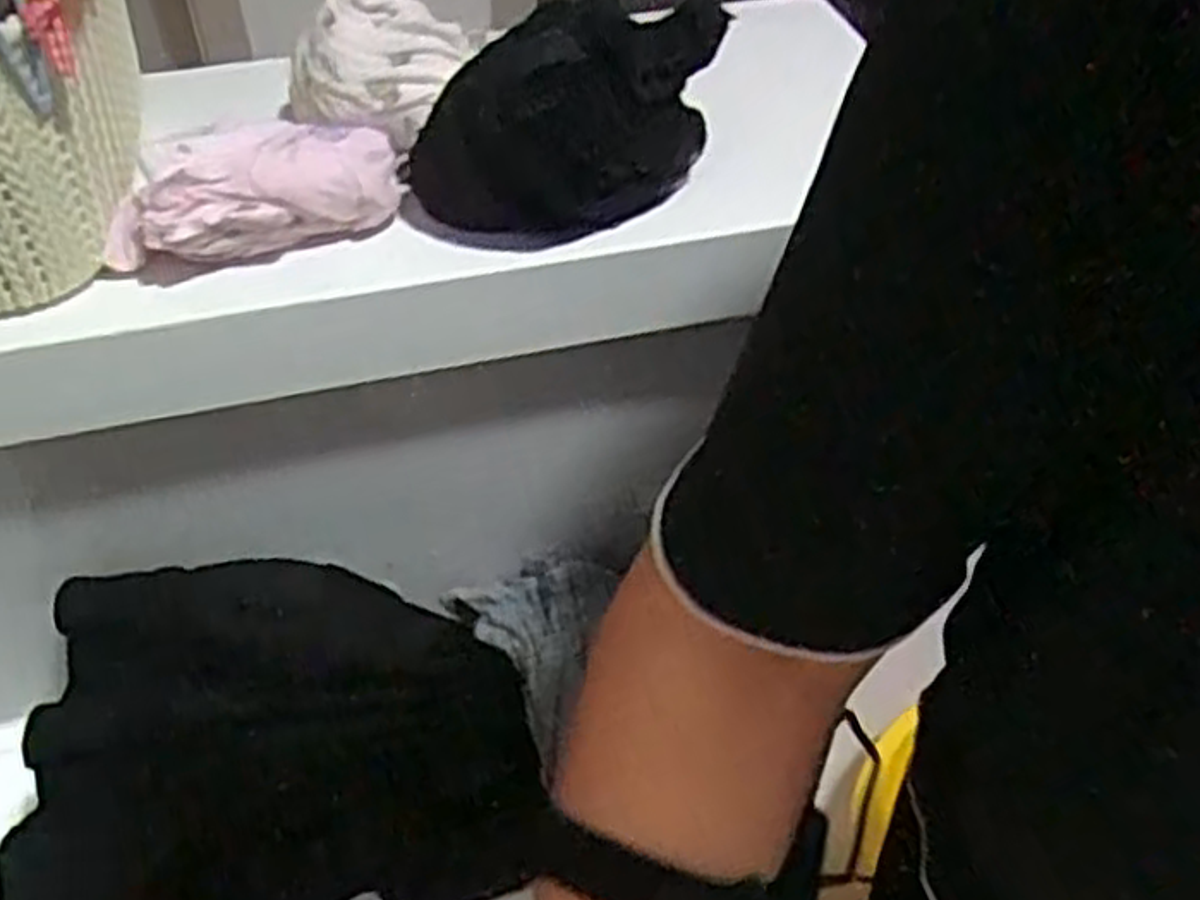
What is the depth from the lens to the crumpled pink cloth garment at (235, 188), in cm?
40.0
